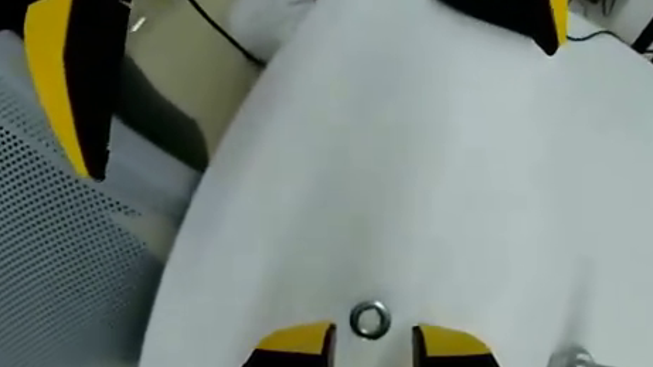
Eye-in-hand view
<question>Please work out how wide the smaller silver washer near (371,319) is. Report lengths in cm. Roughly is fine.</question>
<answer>Around 2 centimeters.</answer>
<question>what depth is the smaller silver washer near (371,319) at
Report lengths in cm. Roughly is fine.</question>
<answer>Around 13 centimeters.</answer>
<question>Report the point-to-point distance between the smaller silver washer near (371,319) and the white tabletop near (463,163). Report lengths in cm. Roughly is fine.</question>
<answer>Around 10 centimeters.</answer>
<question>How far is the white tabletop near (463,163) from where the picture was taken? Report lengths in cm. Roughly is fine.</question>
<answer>Around 16 centimeters.</answer>
